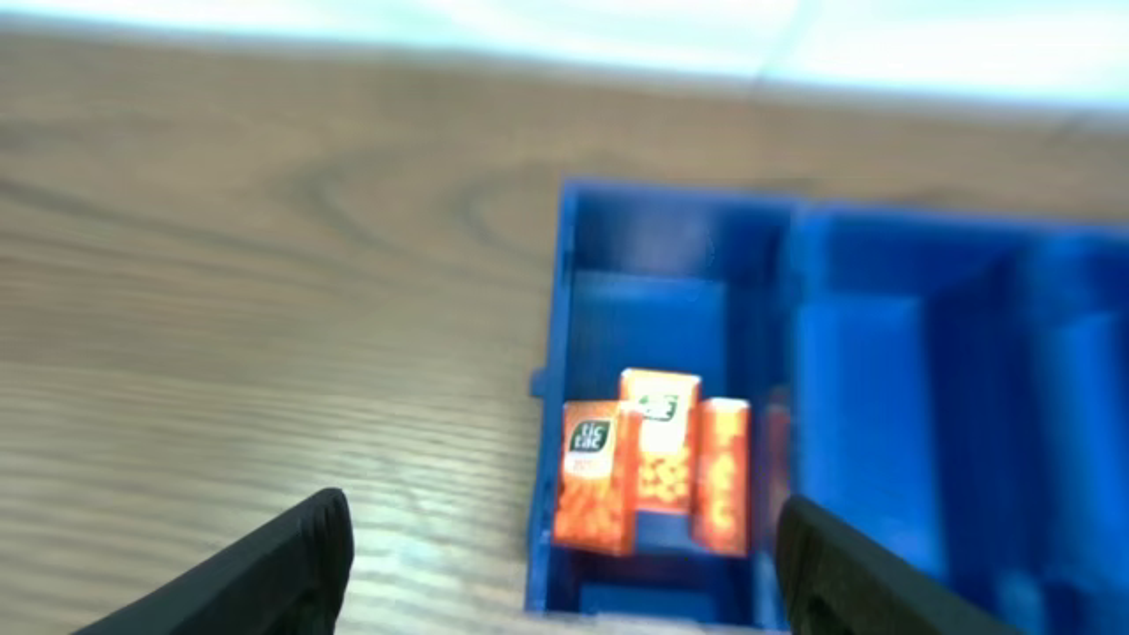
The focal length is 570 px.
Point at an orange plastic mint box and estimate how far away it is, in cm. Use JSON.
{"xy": [724, 440], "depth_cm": 25.6}
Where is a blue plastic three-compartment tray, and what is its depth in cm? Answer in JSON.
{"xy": [930, 323], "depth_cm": 28.7}
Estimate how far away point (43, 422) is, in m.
0.279
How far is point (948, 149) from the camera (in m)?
0.344
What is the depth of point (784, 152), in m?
0.340
